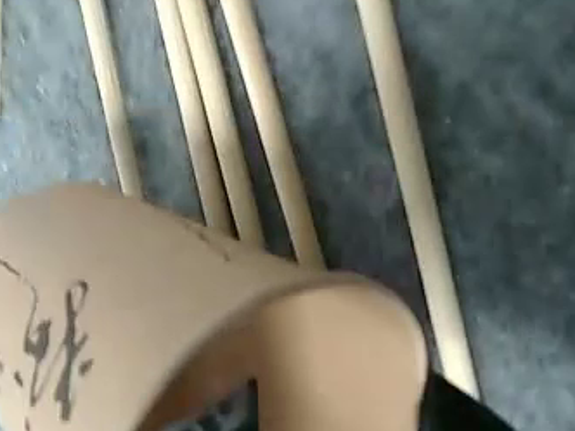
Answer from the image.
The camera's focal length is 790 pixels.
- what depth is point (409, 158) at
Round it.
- about 15 cm
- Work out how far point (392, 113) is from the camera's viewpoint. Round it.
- about 16 cm
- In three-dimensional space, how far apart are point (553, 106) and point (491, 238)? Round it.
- about 3 cm
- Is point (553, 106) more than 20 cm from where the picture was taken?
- nope
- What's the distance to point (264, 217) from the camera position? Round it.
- about 19 cm
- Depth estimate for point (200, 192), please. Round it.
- about 21 cm
